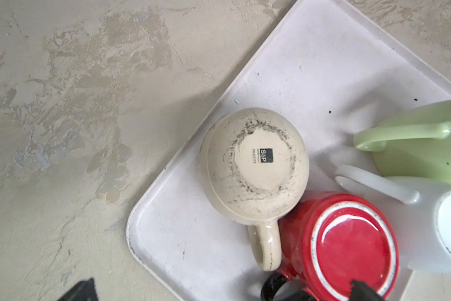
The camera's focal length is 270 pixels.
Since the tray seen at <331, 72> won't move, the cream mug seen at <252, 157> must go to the right in the image to meet it.
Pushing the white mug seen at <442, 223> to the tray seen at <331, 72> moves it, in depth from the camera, farther
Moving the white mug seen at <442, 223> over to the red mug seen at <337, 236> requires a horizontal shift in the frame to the left.
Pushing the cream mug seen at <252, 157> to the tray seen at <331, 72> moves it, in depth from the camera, farther
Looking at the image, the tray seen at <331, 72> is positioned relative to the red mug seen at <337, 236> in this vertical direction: up.
